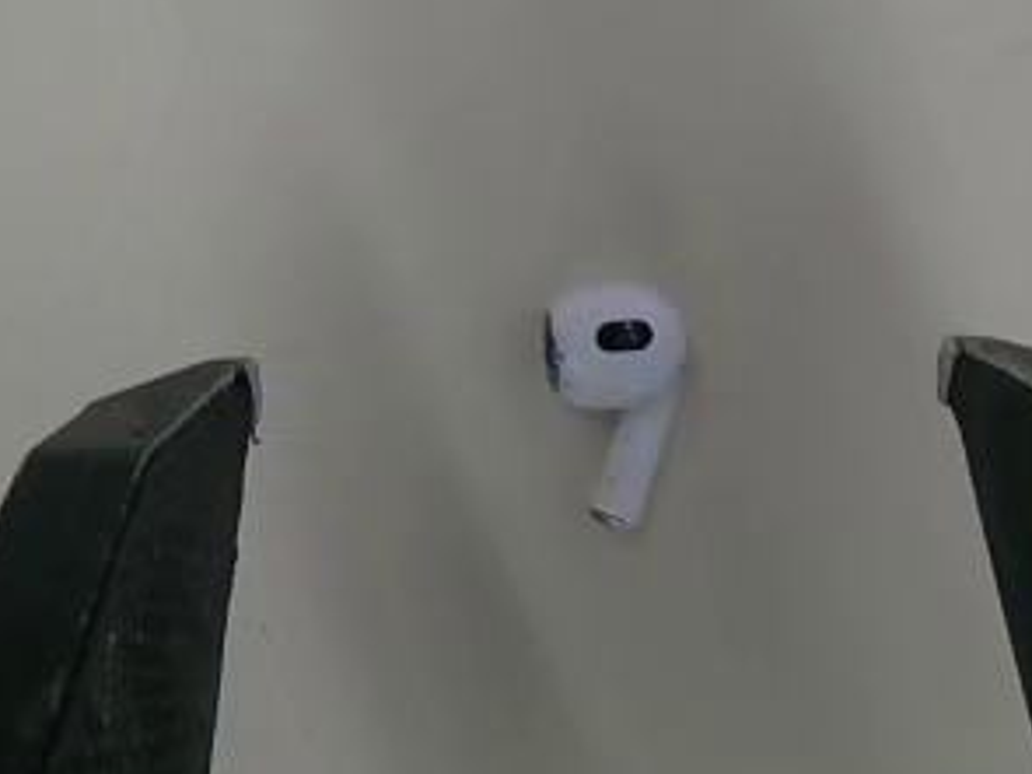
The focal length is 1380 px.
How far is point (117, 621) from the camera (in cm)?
6.9
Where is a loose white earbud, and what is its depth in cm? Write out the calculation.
Position in the image: (613, 365)
Opposite edges: (615, 281), (615, 527)
Apparent size = 527 - 281 = 246 px
Real size ≈ 2.9 cm
Distance = focal length · real size / apparent size = 1380 · 2.9 / 246 = 16.3 cm
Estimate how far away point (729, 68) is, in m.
0.158
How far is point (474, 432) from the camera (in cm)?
15.6
